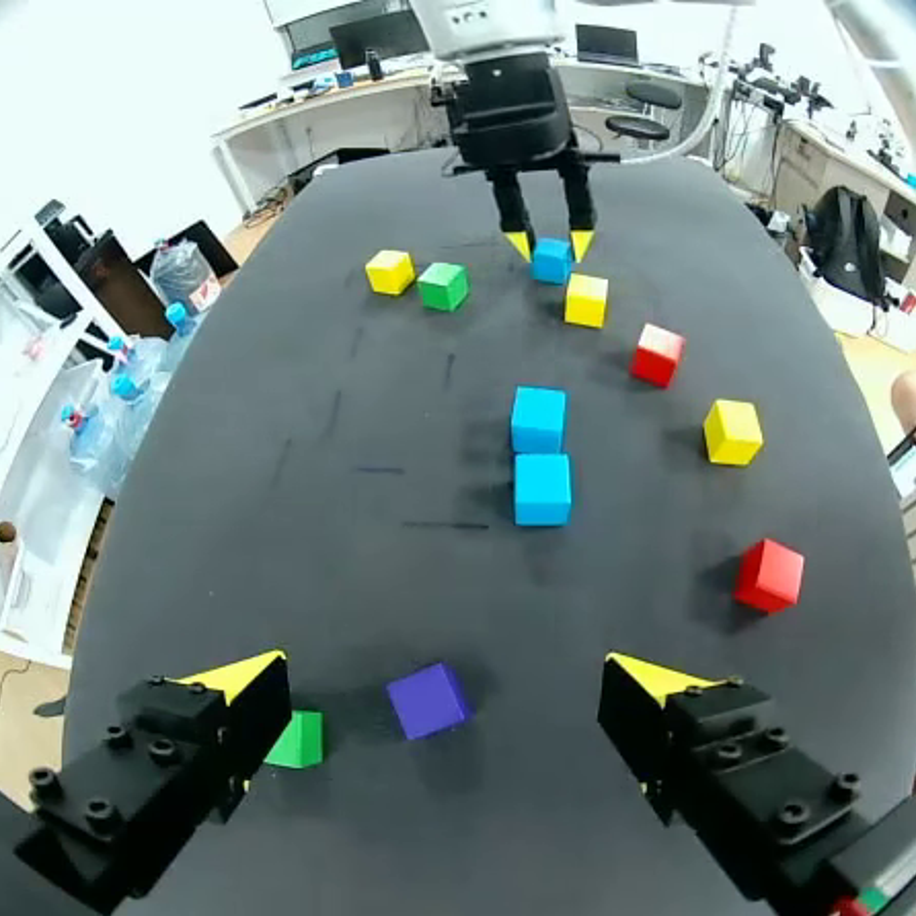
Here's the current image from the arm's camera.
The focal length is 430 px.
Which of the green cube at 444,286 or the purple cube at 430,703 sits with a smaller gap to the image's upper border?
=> The green cube.
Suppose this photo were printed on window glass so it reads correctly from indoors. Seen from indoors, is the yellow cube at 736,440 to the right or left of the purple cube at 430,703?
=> Right.
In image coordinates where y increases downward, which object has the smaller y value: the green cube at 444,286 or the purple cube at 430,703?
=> The green cube.
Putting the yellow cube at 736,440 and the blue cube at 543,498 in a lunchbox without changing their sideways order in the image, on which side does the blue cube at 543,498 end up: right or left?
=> Left.
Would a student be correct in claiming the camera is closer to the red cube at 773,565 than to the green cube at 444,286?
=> Yes.
